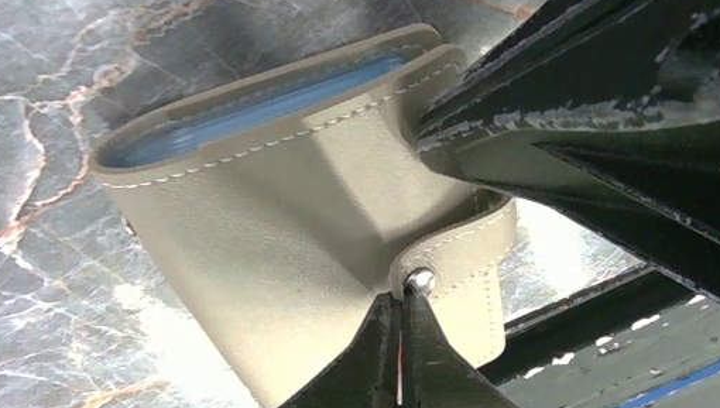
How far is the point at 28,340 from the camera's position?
0.536 ft

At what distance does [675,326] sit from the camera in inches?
8.94

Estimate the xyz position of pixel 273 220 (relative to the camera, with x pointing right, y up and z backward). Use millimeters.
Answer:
(-18, -4, -131)

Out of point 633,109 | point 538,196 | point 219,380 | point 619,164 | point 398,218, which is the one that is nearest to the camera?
point 633,109

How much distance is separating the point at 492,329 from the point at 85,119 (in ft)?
0.392

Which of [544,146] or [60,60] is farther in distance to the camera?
[60,60]

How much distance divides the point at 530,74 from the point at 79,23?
0.081 m

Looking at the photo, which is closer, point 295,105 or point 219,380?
point 295,105

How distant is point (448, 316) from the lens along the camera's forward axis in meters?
0.168

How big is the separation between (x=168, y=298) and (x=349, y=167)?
6.7 cm

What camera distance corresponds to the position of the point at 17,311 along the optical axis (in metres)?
0.156

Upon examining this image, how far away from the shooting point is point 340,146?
126 mm

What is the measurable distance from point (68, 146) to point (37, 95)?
1.2 centimetres

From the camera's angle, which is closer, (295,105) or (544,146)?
(544,146)

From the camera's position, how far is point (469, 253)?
15.1cm

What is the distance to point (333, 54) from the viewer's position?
0.415 feet

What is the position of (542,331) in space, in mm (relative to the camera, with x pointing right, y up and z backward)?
(67, -47, -218)

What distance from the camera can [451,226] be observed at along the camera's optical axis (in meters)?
0.147

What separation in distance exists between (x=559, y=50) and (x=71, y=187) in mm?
106

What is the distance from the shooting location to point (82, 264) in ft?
0.495

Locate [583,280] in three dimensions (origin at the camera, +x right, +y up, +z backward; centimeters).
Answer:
(7.5, -2.5, -19.7)

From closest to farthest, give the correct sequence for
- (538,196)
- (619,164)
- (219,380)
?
(619,164) → (538,196) → (219,380)

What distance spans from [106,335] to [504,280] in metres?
0.116
